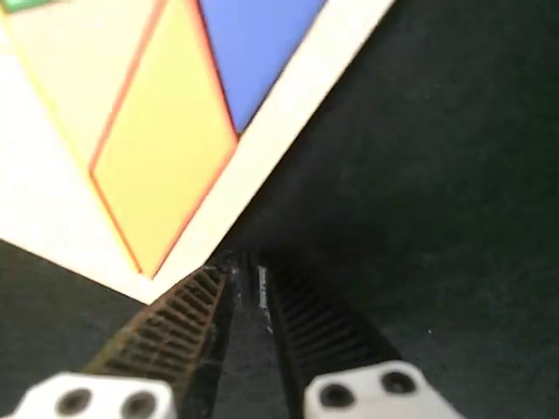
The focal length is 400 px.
<question>When you look at this picture and think about how far things are from the camera, which would you say is nearer, the point at column 545, row 381 or the tray at column 293, row 96?</question>
<answer>the tray at column 293, row 96</answer>
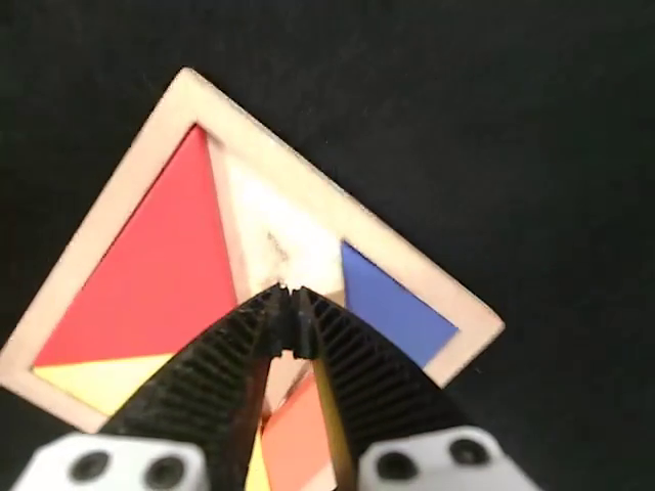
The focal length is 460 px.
<question>When you look at this picture and think about how far things are from the camera, which would you say is nearer, the yellow triangle at column 102, row 385 or the point at column 54, row 157?</question>
<answer>the point at column 54, row 157</answer>
